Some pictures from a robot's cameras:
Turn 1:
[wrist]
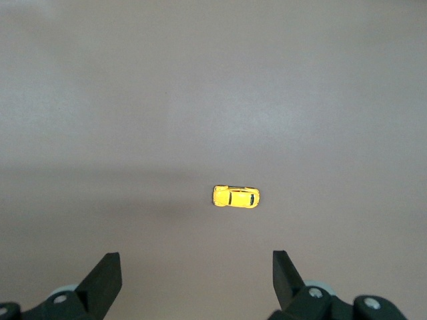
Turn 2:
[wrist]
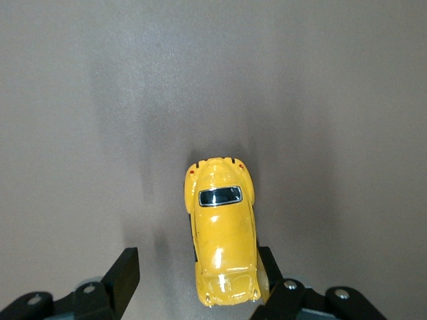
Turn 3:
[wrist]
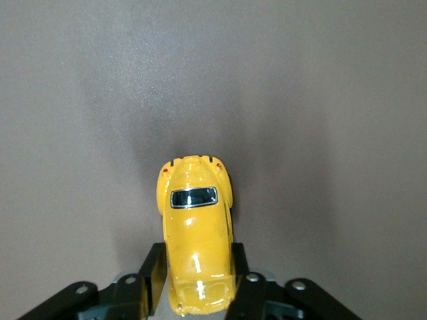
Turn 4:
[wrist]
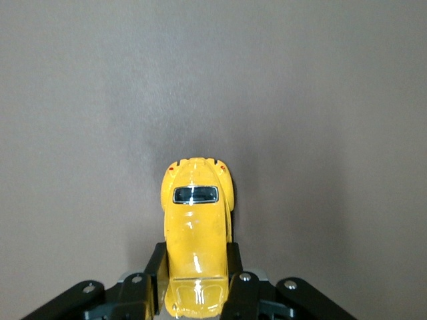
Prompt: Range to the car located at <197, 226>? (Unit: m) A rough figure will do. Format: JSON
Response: {"result_m": 0.14}

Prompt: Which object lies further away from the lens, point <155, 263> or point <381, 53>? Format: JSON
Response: {"result": "point <381, 53>"}

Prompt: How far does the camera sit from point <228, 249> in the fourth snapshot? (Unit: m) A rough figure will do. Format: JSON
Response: {"result_m": 0.15}

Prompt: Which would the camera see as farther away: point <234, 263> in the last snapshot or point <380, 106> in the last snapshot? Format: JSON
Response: {"result": "point <380, 106> in the last snapshot"}

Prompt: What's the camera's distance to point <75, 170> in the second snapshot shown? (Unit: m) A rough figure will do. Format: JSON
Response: {"result_m": 0.18}

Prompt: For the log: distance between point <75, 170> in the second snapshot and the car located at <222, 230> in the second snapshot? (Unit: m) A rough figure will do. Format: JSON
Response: {"result_m": 0.11}

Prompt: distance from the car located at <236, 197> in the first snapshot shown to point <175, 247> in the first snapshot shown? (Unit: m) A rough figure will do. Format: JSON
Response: {"result_m": 0.20}

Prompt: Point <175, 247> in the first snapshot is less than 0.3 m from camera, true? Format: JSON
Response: {"result": false}

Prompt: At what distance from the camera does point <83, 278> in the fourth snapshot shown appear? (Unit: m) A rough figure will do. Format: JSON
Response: {"result_m": 0.18}

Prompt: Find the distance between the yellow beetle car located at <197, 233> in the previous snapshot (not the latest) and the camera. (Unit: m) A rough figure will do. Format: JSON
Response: {"result_m": 0.14}

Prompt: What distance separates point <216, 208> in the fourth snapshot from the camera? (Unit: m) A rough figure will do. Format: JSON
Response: {"result_m": 0.15}

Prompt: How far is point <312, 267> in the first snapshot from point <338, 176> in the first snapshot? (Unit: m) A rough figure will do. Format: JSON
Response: {"result_m": 0.23}

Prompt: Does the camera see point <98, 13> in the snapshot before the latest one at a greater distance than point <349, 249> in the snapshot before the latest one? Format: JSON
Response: {"result": false}

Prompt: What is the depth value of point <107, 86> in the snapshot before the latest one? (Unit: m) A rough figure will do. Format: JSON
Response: {"result_m": 0.16}

